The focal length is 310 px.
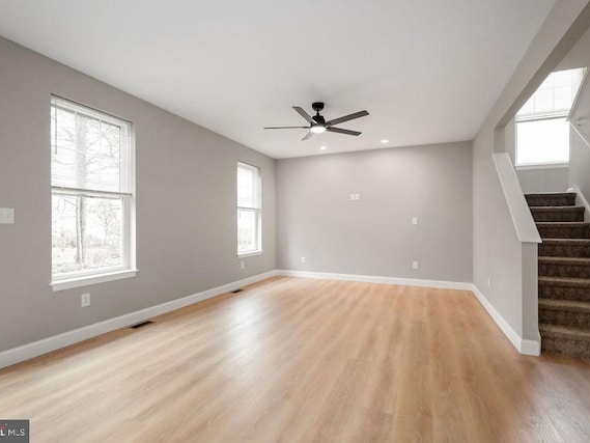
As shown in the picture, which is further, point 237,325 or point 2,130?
point 237,325

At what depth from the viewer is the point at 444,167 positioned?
572 centimetres

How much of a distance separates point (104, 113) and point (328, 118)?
279 cm

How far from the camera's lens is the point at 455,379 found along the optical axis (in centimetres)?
238

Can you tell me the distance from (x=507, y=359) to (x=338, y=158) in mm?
4616

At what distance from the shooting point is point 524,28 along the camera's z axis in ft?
7.81

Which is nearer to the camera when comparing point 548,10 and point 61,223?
point 548,10

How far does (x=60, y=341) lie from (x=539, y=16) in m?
4.74

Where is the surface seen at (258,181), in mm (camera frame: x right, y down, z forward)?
(-765, -847, 6498)

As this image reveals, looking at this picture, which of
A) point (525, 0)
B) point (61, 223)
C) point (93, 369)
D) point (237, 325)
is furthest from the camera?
point (237, 325)

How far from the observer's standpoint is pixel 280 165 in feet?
23.0

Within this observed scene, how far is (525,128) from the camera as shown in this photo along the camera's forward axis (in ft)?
18.7

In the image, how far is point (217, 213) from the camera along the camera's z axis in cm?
509

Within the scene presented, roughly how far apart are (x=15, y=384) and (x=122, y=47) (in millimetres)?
2773

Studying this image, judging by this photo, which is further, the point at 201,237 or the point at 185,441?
the point at 201,237

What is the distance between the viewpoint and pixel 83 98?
3.11m

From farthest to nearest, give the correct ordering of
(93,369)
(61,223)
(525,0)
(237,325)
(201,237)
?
(201,237) > (237,325) > (61,223) > (93,369) > (525,0)

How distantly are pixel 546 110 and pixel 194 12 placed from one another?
6221 mm

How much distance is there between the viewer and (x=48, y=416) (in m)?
1.86

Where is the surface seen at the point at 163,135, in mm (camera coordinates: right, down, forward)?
(-1739, -1135, 4069)

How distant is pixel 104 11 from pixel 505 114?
150 inches

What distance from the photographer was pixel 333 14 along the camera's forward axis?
2.24 metres

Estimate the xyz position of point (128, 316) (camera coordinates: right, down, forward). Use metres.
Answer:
(-1.93, 1.10, 3.55)
